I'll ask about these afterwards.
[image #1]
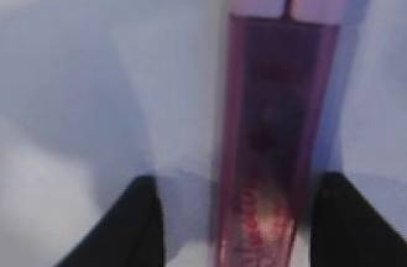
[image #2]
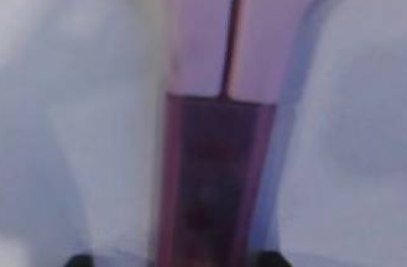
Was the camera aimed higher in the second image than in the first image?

yes

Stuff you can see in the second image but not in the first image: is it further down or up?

up

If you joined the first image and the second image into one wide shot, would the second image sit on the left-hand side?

no

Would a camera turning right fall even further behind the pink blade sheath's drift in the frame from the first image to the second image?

yes

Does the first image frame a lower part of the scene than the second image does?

yes

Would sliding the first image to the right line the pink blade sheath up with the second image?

no

